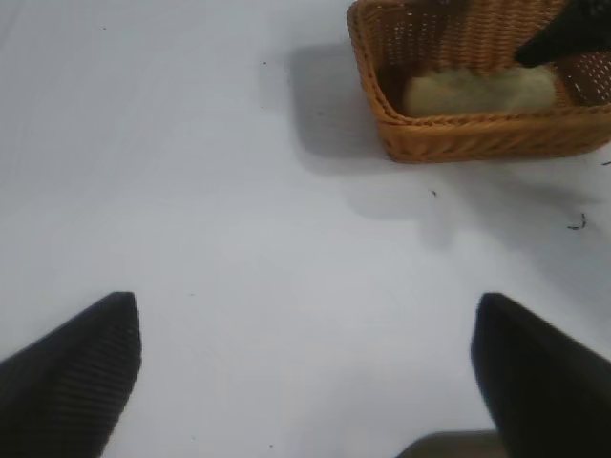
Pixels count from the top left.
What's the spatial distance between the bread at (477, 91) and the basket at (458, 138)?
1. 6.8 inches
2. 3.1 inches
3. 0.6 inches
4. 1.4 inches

2

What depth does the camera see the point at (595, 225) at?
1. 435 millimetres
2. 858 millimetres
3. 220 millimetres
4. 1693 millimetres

1

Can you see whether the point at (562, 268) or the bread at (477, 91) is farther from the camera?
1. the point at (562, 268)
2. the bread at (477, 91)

2

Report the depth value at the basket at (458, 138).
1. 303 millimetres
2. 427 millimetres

2

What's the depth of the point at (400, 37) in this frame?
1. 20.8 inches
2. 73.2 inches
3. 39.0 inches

1

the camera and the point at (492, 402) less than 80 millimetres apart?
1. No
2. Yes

1

